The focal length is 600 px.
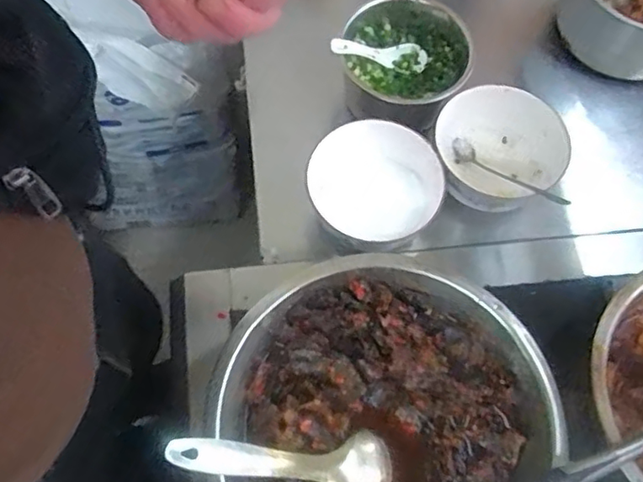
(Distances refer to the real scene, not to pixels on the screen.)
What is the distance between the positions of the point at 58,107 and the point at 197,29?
0.088m

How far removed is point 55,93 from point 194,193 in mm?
1097

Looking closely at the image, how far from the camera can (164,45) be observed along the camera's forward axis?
111.4 cm

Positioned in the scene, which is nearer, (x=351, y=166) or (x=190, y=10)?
(x=190, y=10)

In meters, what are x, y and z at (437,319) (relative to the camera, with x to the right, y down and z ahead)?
(0.111, 0.075, 0.580)

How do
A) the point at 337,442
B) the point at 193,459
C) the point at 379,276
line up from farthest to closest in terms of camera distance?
the point at 379,276, the point at 337,442, the point at 193,459

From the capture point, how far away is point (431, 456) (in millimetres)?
540

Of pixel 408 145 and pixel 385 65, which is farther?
pixel 385 65

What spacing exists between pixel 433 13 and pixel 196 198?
0.852 m

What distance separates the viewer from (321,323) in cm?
56.8

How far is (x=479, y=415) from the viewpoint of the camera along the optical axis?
0.546 m

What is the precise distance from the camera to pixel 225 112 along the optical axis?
4.126 feet

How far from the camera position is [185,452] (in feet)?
1.588

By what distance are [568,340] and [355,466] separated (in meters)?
0.249

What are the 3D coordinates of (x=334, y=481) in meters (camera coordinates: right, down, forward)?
(0.011, 0.206, 0.519)

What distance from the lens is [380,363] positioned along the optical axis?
0.550 metres

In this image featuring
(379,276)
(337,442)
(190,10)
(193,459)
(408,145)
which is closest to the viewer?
(190,10)

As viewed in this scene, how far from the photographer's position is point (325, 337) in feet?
1.863

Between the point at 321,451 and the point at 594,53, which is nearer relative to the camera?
the point at 321,451

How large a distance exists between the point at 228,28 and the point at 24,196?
0.140 m

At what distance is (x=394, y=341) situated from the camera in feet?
1.857

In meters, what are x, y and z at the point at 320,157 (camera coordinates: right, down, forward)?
(-0.001, -0.099, 0.715)

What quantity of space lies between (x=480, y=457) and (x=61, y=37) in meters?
0.467
